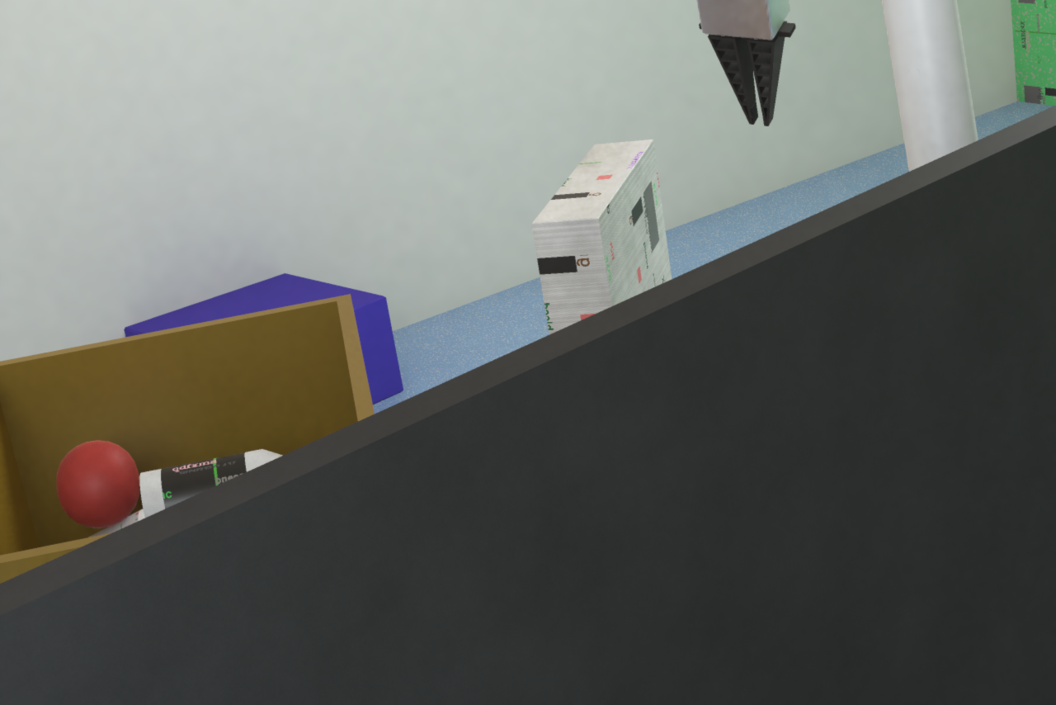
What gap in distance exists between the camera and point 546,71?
4.39m

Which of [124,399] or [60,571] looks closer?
[60,571]

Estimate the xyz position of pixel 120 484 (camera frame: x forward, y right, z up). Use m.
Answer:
(1.358, -0.295, -0.095)

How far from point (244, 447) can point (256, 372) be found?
65 millimetres

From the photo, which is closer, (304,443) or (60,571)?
(60,571)

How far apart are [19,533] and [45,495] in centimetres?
6.3

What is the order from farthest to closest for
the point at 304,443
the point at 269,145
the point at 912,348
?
the point at 269,145
the point at 304,443
the point at 912,348

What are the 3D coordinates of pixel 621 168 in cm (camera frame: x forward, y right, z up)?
(153.6, 7.7, 15.0)

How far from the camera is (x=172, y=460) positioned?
152.6cm

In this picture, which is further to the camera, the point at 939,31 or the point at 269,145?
the point at 269,145

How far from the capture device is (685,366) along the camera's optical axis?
2.340 feet

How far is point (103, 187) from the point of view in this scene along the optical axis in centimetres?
381.4

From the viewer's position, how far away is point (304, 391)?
4.998ft

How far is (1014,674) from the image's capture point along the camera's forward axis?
0.90m

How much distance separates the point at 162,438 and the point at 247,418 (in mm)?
70

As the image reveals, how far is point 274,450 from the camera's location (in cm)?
153.6

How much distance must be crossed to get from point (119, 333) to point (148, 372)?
2461mm

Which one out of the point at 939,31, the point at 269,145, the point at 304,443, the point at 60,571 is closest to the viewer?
the point at 60,571

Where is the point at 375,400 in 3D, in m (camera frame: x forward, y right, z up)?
(3.861, -0.313, -0.099)

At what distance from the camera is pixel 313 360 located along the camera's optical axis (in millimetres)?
1516

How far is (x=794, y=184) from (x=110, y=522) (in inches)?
146.17

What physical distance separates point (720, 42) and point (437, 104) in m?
2.44

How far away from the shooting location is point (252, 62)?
394.9 cm
